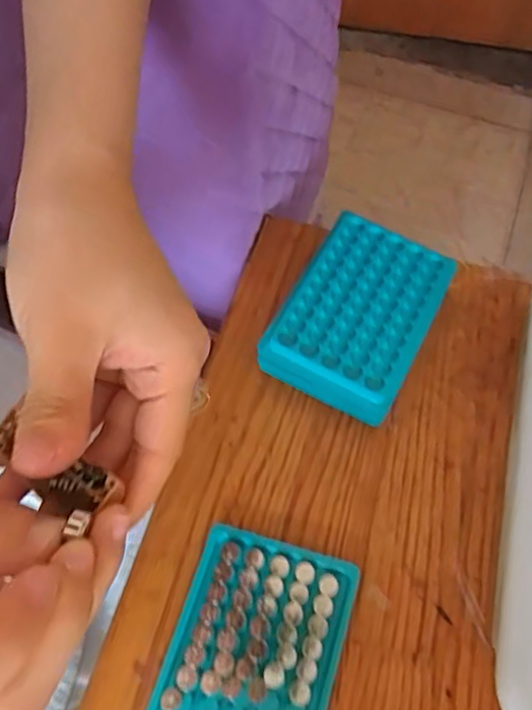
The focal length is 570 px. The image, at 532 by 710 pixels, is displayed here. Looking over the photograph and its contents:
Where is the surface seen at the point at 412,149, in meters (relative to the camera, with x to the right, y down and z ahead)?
(0.305, -0.422, 1.140)

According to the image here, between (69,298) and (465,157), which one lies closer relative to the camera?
(69,298)

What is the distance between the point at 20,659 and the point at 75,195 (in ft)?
0.44

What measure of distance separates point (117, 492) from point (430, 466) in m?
0.25

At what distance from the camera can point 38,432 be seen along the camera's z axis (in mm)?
181

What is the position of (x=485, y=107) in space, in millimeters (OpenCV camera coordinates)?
(464, -520, 1145)

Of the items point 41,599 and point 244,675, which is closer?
point 41,599

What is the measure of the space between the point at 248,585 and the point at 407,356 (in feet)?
0.57

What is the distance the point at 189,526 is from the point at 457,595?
0.565 feet

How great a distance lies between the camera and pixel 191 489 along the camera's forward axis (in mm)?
377

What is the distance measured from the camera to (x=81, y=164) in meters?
0.20

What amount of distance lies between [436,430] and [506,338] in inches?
3.52

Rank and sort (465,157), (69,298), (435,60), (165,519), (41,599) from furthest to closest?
(435,60) > (465,157) > (165,519) > (69,298) > (41,599)

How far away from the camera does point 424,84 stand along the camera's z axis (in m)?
1.19

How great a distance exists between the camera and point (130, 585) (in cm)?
35.3

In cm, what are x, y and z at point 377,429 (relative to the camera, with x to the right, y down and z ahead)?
(7.8, 5.1, 38.2)

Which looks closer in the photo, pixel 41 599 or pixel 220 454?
pixel 41 599

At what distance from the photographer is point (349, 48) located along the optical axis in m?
1.28

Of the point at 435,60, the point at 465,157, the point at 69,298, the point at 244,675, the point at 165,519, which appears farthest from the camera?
the point at 435,60

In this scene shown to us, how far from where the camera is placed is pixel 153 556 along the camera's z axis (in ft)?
1.17

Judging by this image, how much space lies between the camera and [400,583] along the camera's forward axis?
34.3 cm

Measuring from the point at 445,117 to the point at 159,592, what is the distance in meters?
1.11

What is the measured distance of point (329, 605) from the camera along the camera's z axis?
33.2 centimetres
